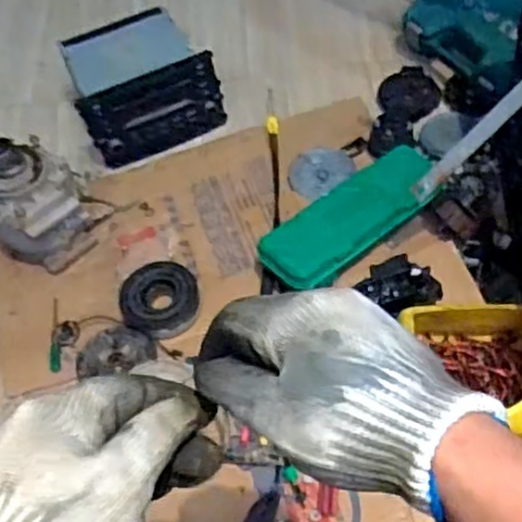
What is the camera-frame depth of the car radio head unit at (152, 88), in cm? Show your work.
Edge pixels: (74, 108), (213, 57)
Physical span parallel to the image plane: about 23.3 cm
Span in pixels = sqrt((213 - 74)^2 + (108 - 57)^2) = 148 px
Focal length: about 700 px
Depth = focal length * physical span / span in pixels = 700 * 23.3 / 148 = 110.2 cm
